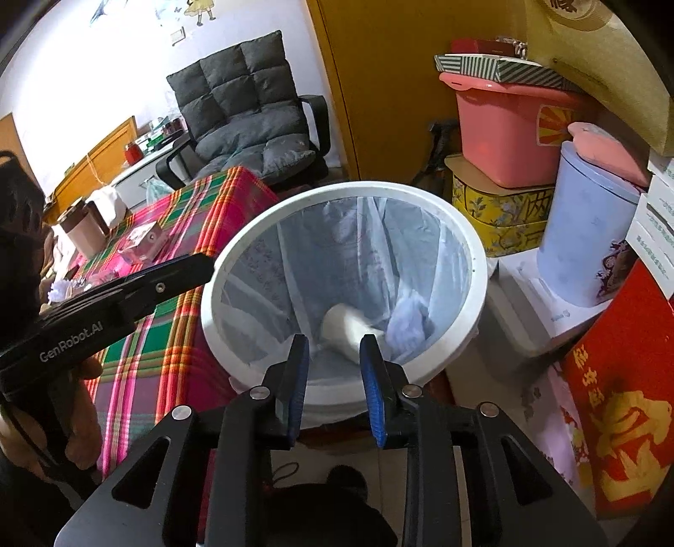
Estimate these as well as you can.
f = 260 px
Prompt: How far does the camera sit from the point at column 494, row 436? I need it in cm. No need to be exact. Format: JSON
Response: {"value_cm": 5}

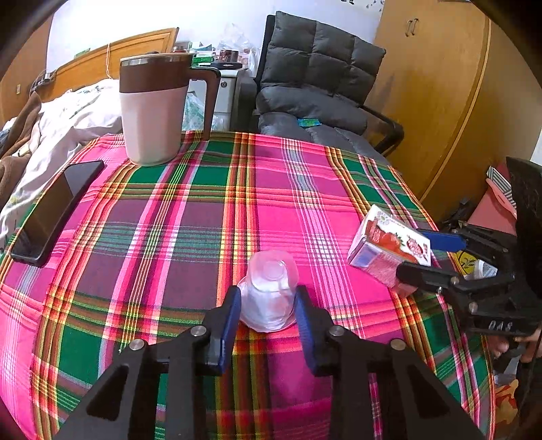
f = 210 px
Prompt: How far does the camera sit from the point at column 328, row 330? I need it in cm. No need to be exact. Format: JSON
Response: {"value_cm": 8}

